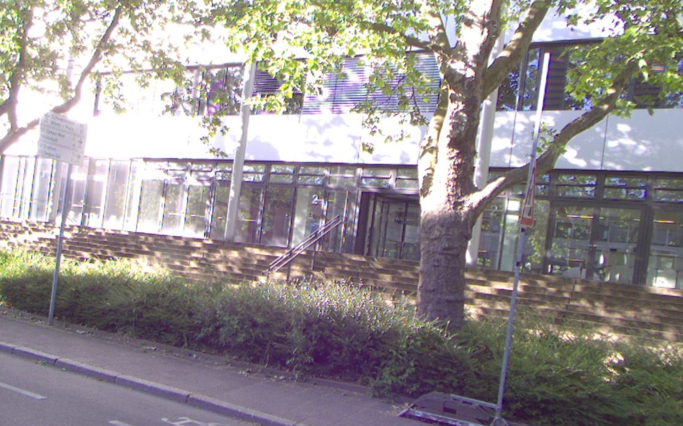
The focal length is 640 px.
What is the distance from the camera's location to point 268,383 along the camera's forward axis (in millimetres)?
8413

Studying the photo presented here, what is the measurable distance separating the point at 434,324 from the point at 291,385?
6.65 ft

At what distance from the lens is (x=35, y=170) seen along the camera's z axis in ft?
98.5

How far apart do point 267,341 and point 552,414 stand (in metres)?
3.77

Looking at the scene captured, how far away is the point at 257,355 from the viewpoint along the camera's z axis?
919 cm

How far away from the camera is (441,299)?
8841 millimetres

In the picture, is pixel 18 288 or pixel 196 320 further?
pixel 18 288

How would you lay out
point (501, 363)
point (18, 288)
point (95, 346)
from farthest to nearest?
point (18, 288), point (95, 346), point (501, 363)

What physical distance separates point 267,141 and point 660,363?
18.1 meters

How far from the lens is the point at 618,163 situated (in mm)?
19908

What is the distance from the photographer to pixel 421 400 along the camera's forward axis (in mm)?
7611

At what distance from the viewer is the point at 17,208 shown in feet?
105

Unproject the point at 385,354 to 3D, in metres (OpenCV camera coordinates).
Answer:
(0.55, 1.77, 8.38)

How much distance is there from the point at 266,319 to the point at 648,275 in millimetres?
13843

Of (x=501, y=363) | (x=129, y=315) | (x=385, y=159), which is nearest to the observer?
(x=501, y=363)

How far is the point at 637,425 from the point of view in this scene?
24.6ft

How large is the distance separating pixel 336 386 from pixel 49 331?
16.3ft

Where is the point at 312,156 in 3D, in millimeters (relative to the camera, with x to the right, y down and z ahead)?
(-1113, -1943, 23718)

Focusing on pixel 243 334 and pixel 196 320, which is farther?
pixel 196 320

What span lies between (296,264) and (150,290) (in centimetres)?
759

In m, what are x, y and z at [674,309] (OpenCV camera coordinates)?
(6.88, 2.00, 14.61)

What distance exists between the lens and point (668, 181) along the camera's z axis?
2351 cm

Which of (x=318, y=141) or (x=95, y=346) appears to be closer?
(x=95, y=346)
